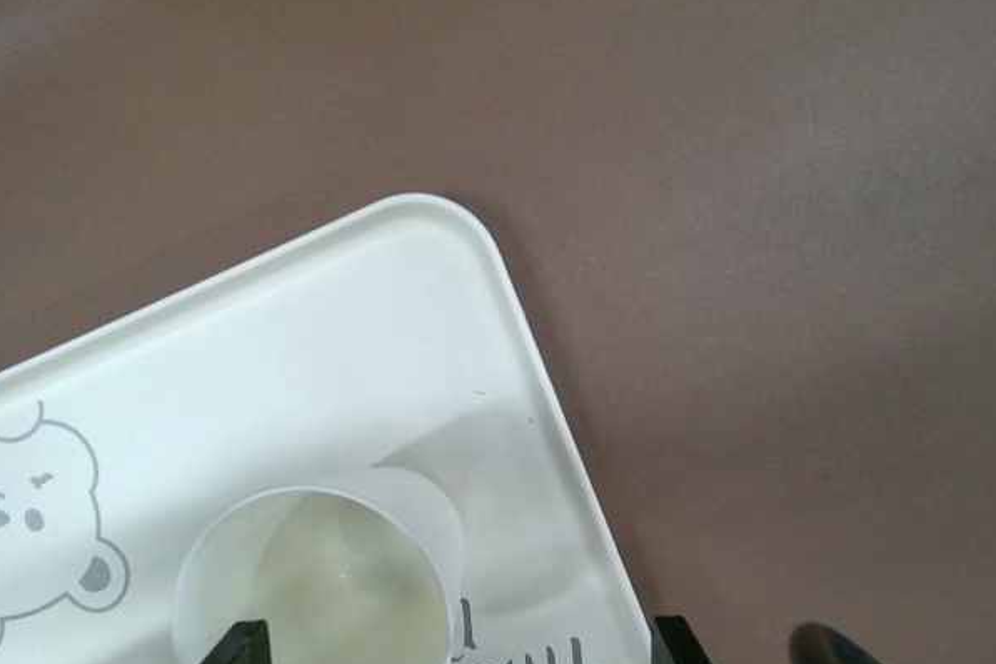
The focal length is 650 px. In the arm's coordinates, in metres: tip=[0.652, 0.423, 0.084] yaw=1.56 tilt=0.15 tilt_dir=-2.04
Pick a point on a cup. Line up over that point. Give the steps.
Cup: pixel (344, 558)
Going straight down, the gripper lands at: (501, 537)
Gap right in the picture ≈ -0.062 m
Gap up in the picture ≈ -0.009 m
Picture right, in the arm's axes = (cos(yaw), sin(yaw)) = (cos(1.56), sin(1.56)) = (0.011, 1.000)
Picture up, in the arm's axes = (-sin(yaw), cos(yaw)) = (-1.000, 0.011)
Move = gap right · picture right + gap up · picture up = -0.062 · (0.011, 1.000) + (-0.009) · (-1.000, 0.011) = (0.008, -0.062) m
Goal = tip + move = (0.652, 0.423) + (0.008, -0.062) = (0.660, 0.361) m
Distance to move = √(0.008² + (-0.062)²) = 0.063 m
Lined up already (within 0.02 m)? 0.063 ≥ 0.02, so no
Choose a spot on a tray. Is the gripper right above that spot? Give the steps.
Tray: pixel (371, 341)
Going straight down, the gripper lands at: (501, 537)
Gap right in the picture ≈ -0.048 m
Gap up in the picture ≈ 0.075 m
Picture right, in the arm's axes = (cos(yaw), sin(yaw)) = (cos(1.56), sin(1.56)) = (0.011, 1.000)
Picture up, in the arm's axes = (-sin(yaw), cos(yaw)) = (-1.000, 0.011)
Move = gap right · picture right + gap up · picture up = -0.048 · (0.011, 1.000) + 0.075 · (-1.000, 0.011) = (-0.076, -0.047) m
Goal = tip + move = (0.652, 0.423) + (-0.076, -0.047) = (0.576, 0.376) m
Distance to move = √((-0.076)² + (-0.047)²) = 0.089 m
Lined up (within 0.02 m)? 0.089 ≥ 0.02, so no
